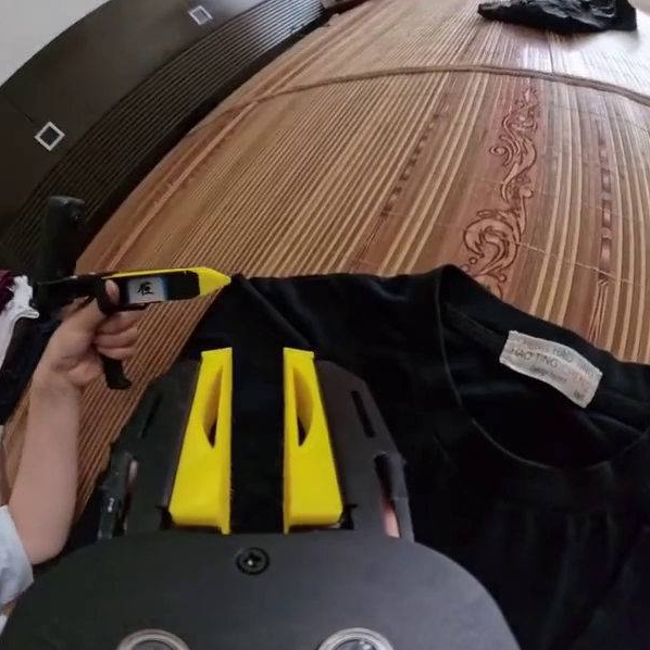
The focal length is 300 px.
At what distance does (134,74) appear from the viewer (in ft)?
3.76

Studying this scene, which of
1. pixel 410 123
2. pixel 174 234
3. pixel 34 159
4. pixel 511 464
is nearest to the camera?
pixel 511 464

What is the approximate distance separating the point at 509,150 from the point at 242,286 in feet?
1.66

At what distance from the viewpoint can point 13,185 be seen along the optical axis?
912 mm

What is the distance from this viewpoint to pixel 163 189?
37.87 inches

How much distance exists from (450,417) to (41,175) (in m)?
1.92

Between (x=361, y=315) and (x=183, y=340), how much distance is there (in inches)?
13.63

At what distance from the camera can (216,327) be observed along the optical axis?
0.49m

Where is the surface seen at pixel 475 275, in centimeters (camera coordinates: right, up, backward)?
(19.1, 5.9, -36.6)

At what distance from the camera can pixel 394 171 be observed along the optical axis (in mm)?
506

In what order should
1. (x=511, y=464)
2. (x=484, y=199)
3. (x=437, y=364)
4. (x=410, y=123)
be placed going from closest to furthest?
(x=511, y=464), (x=437, y=364), (x=484, y=199), (x=410, y=123)

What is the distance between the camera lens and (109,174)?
4.102ft

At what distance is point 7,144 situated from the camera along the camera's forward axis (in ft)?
2.65

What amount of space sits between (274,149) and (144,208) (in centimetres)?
60.2

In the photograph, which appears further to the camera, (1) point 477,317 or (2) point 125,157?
(2) point 125,157

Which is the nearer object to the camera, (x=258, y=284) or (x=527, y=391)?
(x=527, y=391)

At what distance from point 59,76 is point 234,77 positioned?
108.8 centimetres

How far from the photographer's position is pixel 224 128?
0.99m

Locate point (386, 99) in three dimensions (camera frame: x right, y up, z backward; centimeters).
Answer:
(17.3, 53.3, -62.3)

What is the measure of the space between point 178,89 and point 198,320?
1.70m

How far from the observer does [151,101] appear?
1.27 meters

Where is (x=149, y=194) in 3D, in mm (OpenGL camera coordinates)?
(-687, 532, -1022)

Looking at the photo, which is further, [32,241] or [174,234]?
[32,241]
